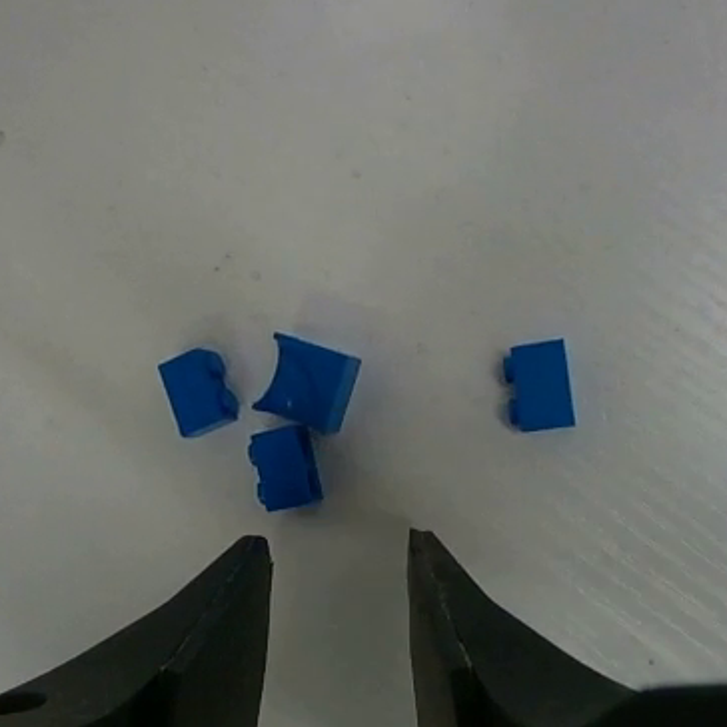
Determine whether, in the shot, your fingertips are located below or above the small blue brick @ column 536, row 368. below
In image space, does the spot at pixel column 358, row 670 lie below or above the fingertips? below
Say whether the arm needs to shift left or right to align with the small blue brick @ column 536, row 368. right
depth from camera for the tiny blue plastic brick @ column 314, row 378 6 inches
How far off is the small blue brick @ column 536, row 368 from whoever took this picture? 6 inches
